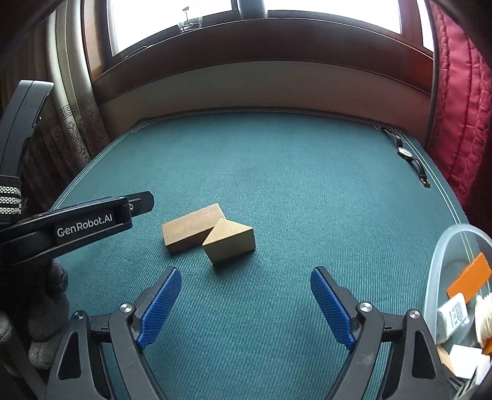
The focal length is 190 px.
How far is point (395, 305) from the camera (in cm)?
10.6
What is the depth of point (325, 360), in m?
0.09
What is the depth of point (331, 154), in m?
0.25
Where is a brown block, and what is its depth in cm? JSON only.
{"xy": [185, 232], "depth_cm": 16.0}
